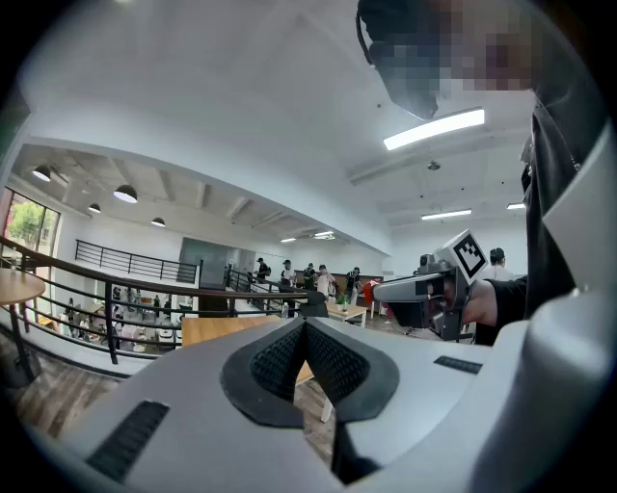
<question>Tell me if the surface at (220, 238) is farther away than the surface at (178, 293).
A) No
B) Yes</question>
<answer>B</answer>
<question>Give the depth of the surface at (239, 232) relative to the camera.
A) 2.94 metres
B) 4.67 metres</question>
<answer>B</answer>
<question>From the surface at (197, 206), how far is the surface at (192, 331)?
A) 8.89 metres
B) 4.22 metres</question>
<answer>B</answer>
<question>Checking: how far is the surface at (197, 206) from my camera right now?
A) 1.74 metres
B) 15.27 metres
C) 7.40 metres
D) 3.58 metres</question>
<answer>D</answer>
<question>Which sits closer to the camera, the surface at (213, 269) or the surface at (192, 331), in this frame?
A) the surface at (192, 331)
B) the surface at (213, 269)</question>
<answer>A</answer>
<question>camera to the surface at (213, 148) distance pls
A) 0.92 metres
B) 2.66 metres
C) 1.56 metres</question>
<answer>A</answer>
